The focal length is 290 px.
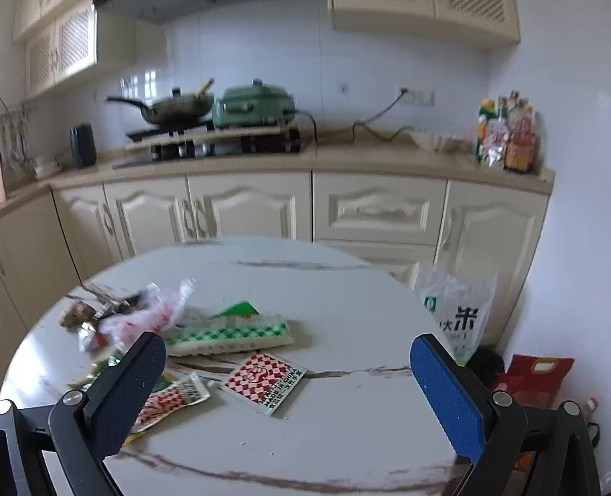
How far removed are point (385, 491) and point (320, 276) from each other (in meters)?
0.31

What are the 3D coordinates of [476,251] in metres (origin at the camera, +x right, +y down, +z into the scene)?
(0.571, 0.008, 0.859)

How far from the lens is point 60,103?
130.0 centimetres

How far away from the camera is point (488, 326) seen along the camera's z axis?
0.98 meters

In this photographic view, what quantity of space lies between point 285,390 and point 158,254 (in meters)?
0.37

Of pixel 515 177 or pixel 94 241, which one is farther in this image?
pixel 94 241

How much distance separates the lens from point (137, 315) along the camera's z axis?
0.28 m

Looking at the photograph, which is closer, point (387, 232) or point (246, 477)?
point (246, 477)

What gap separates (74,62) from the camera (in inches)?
36.63

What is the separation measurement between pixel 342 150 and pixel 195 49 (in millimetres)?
980

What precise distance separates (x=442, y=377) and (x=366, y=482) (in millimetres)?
158

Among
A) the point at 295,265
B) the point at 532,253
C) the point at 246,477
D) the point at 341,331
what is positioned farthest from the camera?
the point at 532,253

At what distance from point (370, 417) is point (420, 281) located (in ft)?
2.36

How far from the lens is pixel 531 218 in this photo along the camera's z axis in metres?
0.78

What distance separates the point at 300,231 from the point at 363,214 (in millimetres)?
204

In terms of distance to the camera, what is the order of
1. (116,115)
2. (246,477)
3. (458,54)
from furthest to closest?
(116,115) > (458,54) > (246,477)

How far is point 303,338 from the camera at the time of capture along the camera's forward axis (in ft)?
1.03

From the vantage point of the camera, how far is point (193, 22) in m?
1.09

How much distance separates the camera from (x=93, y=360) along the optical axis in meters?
0.26

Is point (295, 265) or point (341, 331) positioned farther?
point (295, 265)

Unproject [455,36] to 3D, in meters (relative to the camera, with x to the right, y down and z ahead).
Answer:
(0.669, -0.911, 0.901)

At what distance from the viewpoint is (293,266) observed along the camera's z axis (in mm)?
451

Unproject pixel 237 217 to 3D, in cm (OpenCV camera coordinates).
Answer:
(-21.6, -9.9, 92.0)
